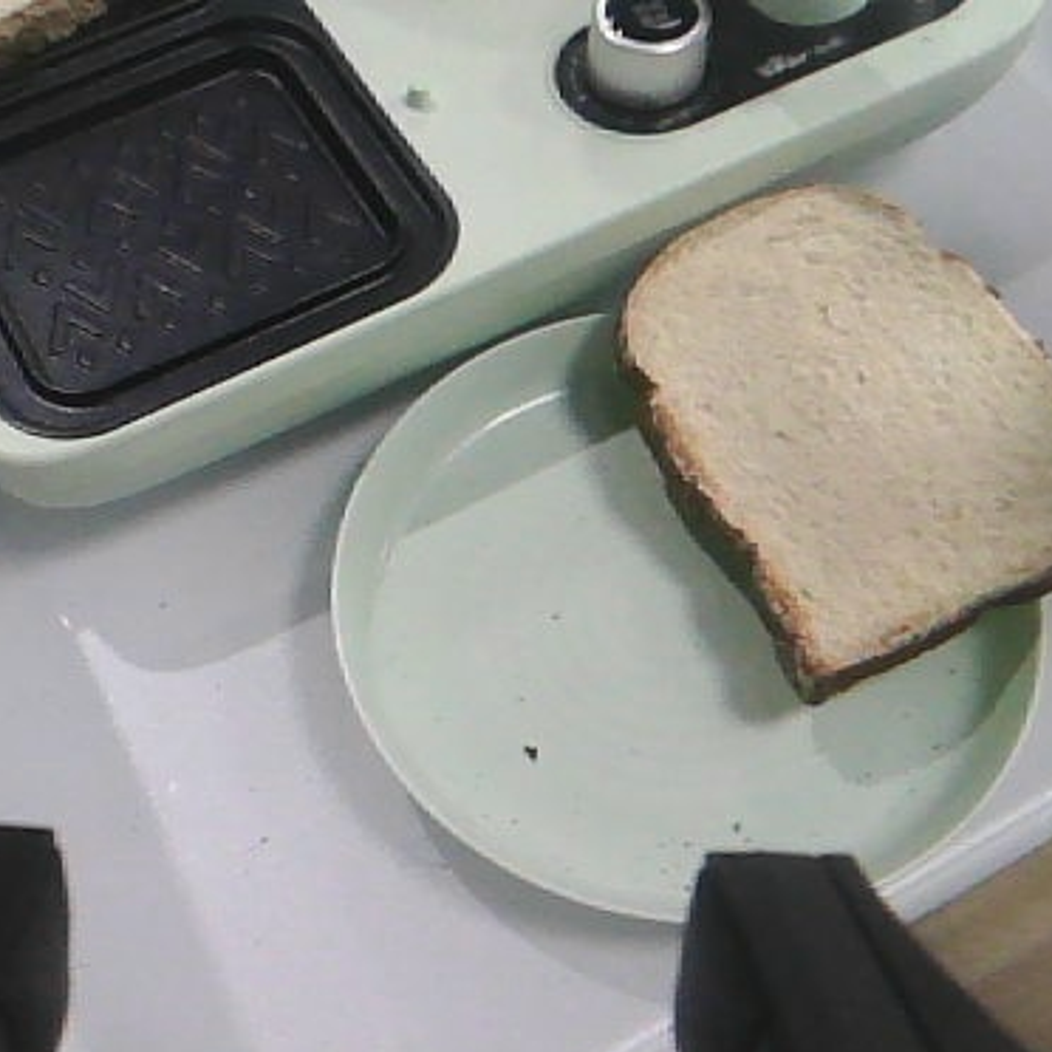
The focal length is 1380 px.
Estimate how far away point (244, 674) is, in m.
0.39
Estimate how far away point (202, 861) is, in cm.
36.2
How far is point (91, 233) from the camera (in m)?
0.39
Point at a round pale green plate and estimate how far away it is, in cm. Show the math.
Location: (569, 685)
Edge pixels: (367, 469), (932, 846)
Apparent span = √((932 - 367)² + (846 - 469)²) = 679 px
Physical span ≈ 17.6 cm
Depth = focal length × physical span / apparent span = 1380 × 17.6 / 679 = 35.8 cm
